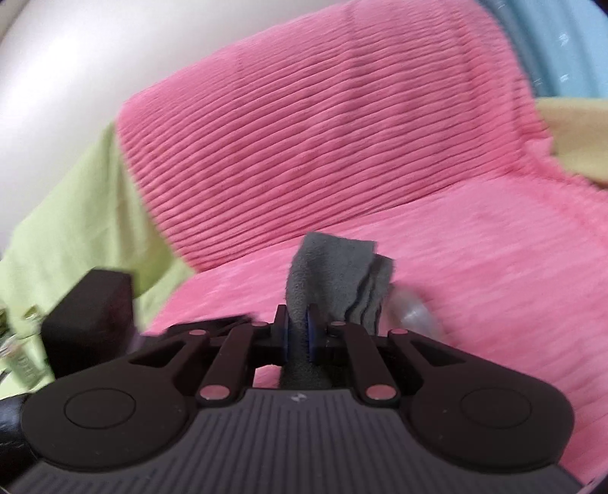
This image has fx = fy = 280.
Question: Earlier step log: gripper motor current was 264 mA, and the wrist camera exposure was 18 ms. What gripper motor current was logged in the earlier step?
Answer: The logged gripper motor current was 264 mA.

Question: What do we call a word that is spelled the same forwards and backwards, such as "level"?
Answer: It is called a palindrome.

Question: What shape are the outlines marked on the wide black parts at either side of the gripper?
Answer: They are round, looking like ovals from this angle.

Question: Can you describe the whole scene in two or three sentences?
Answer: A black gripper in the foreground is holding a folded dark grey cloth between its two fingers. Behind it is a large expanse of pink ribbed fabric, with pale green fabric to the left. Blue and yellowish material shows at the upper right, and a pale, smooth surface fills the upper left.

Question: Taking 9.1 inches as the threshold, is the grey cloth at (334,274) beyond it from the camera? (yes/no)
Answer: no

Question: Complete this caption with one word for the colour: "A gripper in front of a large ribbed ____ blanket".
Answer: Pink

